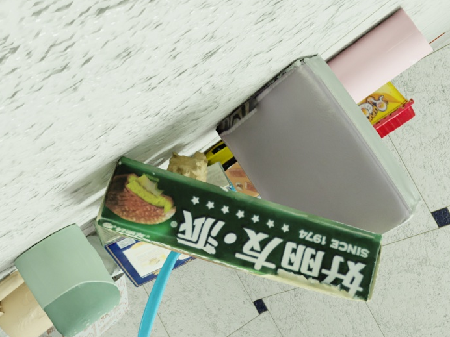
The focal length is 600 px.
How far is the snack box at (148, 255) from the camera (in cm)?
83.6
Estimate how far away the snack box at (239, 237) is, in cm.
54.8
